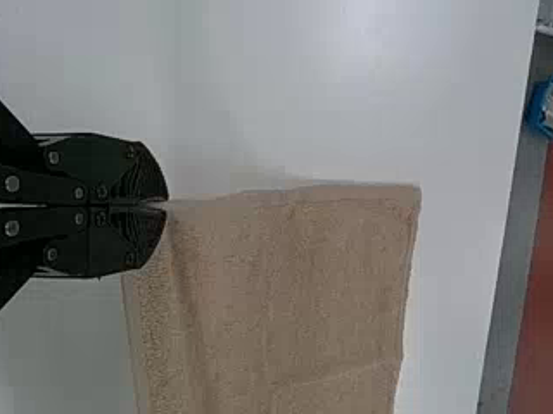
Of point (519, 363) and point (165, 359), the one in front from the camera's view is point (165, 359).
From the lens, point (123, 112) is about 273 mm away.
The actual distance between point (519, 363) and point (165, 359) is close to 2455 mm.
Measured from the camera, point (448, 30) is 379 mm away.
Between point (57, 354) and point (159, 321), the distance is 76 mm.
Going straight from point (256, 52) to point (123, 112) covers 114 mm.
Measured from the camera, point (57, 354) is 285 mm away.
